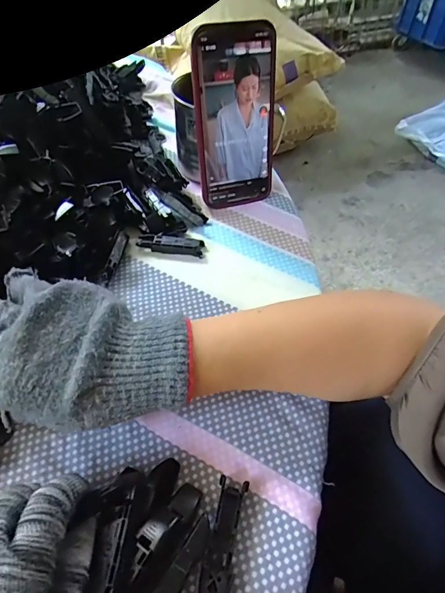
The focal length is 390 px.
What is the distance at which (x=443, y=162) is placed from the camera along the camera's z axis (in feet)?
6.05

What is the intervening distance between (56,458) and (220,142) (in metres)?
0.30

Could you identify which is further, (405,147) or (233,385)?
(405,147)

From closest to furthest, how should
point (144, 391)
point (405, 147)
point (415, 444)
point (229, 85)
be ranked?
1. point (144, 391)
2. point (415, 444)
3. point (229, 85)
4. point (405, 147)

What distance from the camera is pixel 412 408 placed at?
247 millimetres

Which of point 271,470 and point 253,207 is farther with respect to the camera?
point 253,207

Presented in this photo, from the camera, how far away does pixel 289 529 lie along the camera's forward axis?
0.783 feet

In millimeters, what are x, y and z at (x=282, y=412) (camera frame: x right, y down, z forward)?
(43, 84, 281)

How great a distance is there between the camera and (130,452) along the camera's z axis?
0.866 ft

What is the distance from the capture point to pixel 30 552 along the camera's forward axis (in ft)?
0.58

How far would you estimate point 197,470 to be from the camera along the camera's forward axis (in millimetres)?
258

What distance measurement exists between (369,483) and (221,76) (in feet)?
1.22

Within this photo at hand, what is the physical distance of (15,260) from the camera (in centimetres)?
30.2

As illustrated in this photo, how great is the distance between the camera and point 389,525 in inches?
12.80

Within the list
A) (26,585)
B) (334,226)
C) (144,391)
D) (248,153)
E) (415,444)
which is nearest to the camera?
(26,585)

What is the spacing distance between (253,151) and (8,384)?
304 mm

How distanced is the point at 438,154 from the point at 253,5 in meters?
1.06

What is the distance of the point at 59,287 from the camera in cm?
24.4

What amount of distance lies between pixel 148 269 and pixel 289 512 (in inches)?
9.02

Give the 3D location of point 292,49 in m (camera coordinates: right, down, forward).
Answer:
(0.264, -0.927, 1.462)

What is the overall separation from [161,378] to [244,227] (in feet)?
0.70

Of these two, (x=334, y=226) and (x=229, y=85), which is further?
(x=334, y=226)

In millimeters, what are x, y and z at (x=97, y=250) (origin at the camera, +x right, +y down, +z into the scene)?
(-109, -40, 339)
